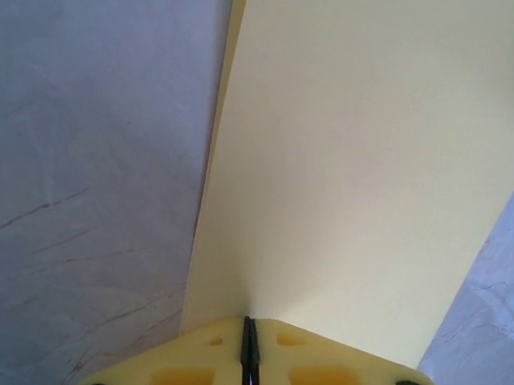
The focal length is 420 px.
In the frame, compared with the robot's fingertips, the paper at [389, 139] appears higher.
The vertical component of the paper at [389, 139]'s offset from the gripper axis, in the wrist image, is 39 mm up.
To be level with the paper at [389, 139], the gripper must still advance 22 mm.
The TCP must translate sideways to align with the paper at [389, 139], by 32 mm right.
